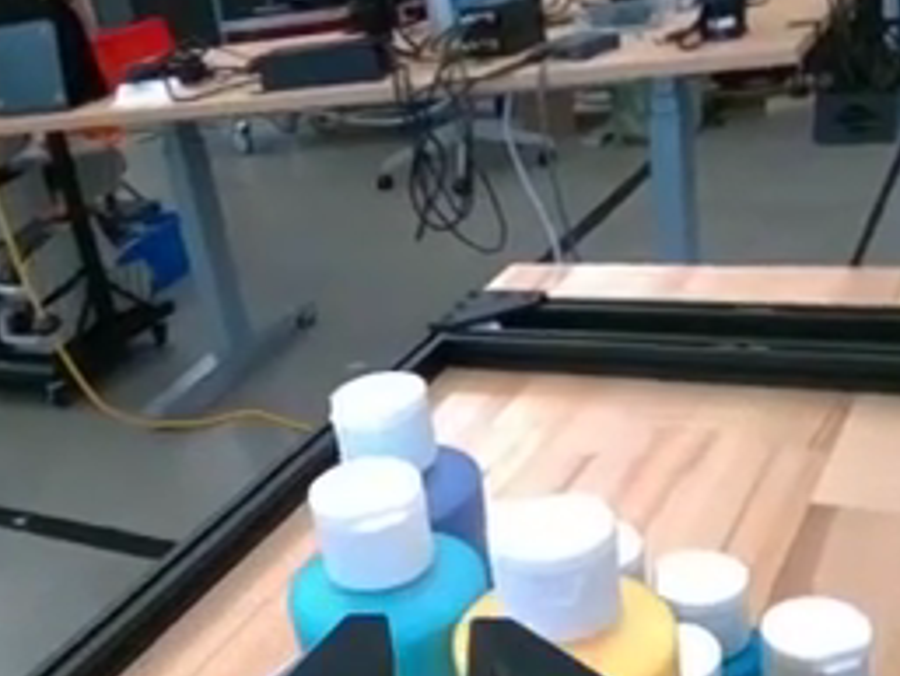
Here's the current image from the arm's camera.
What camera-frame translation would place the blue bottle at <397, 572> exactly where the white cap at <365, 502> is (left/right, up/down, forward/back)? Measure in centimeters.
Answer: 0.8 centimeters left, 1.7 centimeters up, 0.3 centimeters back
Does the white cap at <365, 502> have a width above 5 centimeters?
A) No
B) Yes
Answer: A) No
